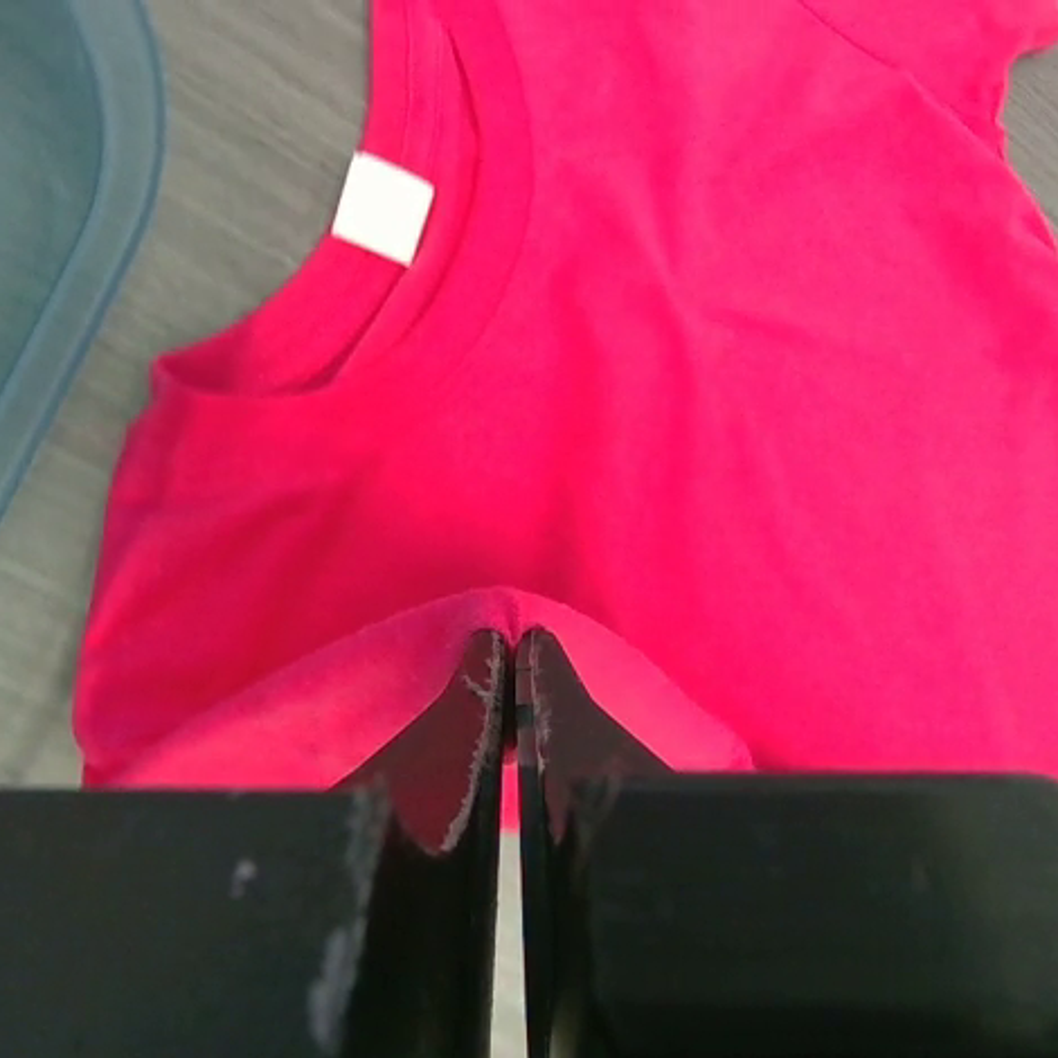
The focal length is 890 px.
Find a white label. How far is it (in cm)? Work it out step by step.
Pixel: (383, 208)
Edges: (342, 191), (423, 224)
Apparent size = sqrt((423 - 342)**2 + (224 - 191)**2) = 87 px
True size ~ 2.8 cm
Depth = focal length * true size / apparent size = 890 * 2.8 / 87 = 28.6 cm
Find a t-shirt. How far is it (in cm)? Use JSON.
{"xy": [739, 388], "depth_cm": 33.4}
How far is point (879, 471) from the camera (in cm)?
35.3
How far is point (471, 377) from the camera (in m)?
0.30
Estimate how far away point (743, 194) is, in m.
0.34
